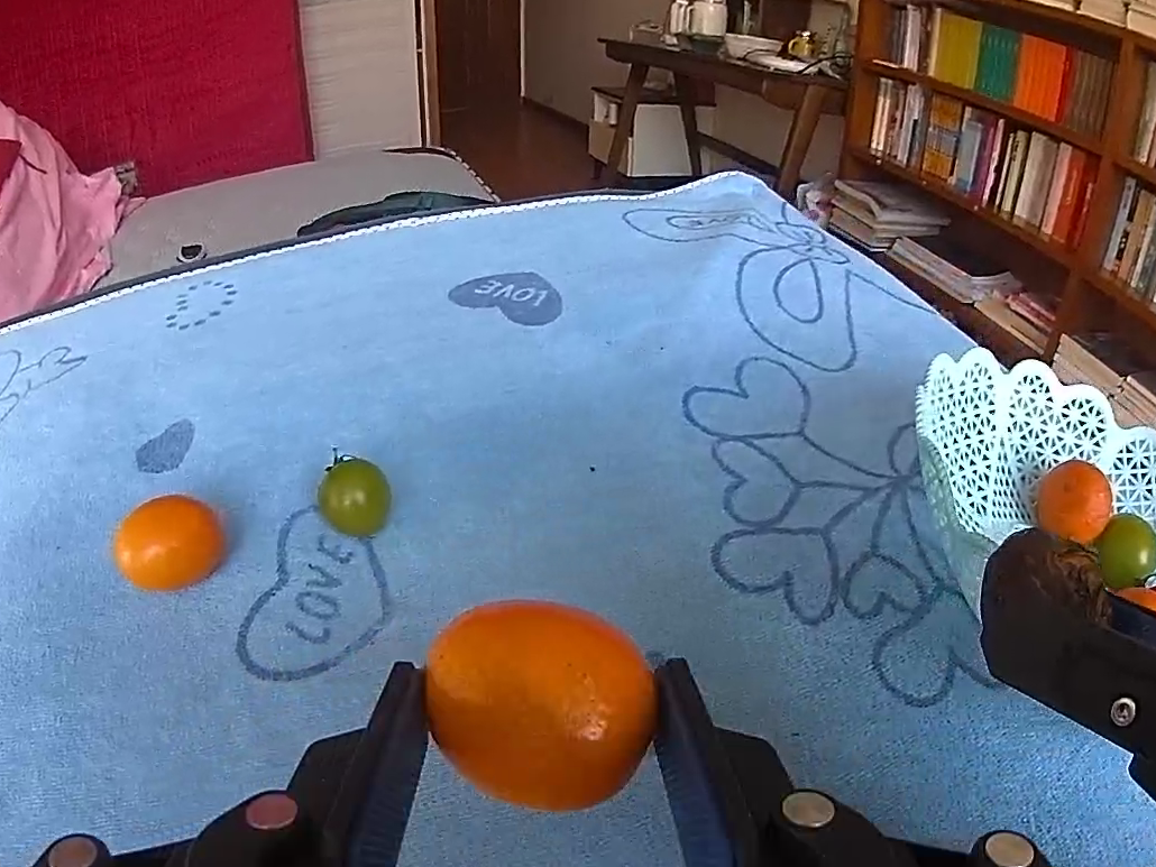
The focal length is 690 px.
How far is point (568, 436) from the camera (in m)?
0.312
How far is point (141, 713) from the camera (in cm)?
20.2
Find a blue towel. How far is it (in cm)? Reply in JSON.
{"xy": [548, 392], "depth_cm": 33.7}
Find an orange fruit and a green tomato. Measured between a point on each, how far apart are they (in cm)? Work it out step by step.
Orange fruit: pixel (542, 700), depth: about 10.6 cm
Green tomato: pixel (354, 495), depth: about 25.4 cm
Difference in the image plane: about 7.8 cm
Depth difference = 25.4 - 10.6 = 14.8 cm
Straight-line distance = sqrt(difference in the image plane^2 + depth difference^2) = sqrt(7.8^2 + 14.8^2) = 16.7 cm
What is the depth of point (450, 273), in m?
0.436
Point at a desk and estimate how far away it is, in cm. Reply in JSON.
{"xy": [716, 66], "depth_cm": 171.2}
